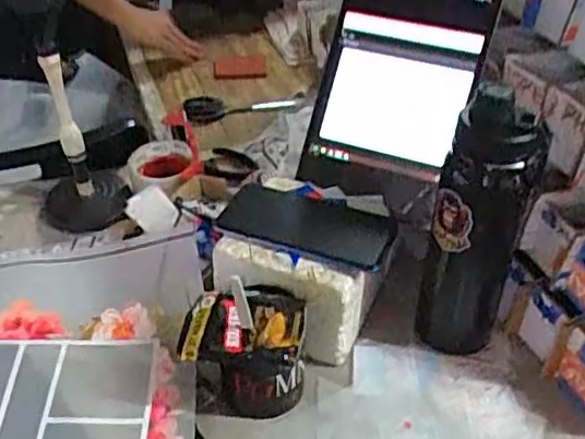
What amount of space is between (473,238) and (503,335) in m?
0.147

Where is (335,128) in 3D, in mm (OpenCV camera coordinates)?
(48, -101, 761)

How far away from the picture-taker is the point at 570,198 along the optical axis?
2.077ft

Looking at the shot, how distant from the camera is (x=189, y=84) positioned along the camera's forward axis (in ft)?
4.088

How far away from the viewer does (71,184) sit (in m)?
0.907

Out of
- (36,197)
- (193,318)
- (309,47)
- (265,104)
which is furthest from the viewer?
(309,47)

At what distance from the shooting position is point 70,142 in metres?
0.845

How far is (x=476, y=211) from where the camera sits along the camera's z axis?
60.2cm

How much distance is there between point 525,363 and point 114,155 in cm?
63.9

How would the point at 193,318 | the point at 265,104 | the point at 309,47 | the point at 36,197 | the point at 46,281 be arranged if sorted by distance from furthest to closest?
the point at 309,47, the point at 265,104, the point at 36,197, the point at 46,281, the point at 193,318

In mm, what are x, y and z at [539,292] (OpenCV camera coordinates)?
(240, 71, 669)

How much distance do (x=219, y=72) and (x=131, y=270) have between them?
631mm

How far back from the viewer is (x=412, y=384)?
0.667m

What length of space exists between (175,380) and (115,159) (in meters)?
0.474

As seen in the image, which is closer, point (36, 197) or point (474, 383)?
point (474, 383)

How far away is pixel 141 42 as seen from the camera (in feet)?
4.077

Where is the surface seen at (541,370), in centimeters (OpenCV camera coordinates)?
(24.9, 15.1, 68.8)

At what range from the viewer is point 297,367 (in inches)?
24.72

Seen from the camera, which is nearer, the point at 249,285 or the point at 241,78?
the point at 249,285

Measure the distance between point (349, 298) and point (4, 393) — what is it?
33.5cm

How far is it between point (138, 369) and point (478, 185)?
354 mm

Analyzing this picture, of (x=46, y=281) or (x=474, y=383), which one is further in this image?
(x=46, y=281)

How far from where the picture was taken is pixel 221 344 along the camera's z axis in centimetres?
59.3
